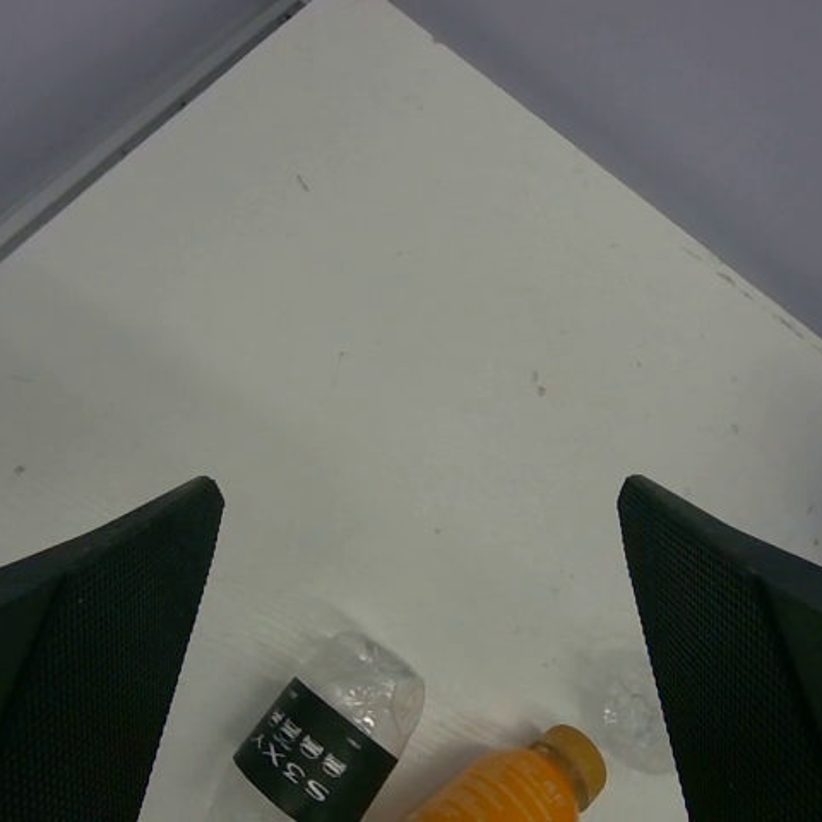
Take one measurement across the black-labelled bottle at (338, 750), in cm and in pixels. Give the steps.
Actual size ≈ 5.9 cm
Endpoints: (273, 705), (384, 782)
Size in pixels = √((384 - 273)² + (782 - 705)²) = 135 px
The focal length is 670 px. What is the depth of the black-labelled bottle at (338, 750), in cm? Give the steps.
Depth = focal length · actual size / size in pixels = 670 · 5.9 / 135 = 29.3 cm
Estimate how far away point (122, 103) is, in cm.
43.3
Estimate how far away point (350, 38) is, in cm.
52.4
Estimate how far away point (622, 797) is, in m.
0.386
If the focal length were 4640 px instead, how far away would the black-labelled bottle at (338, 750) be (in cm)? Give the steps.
Depth = focal length · actual size / size in pixels = 4640 · 5.9 / 135 = 202.8 cm
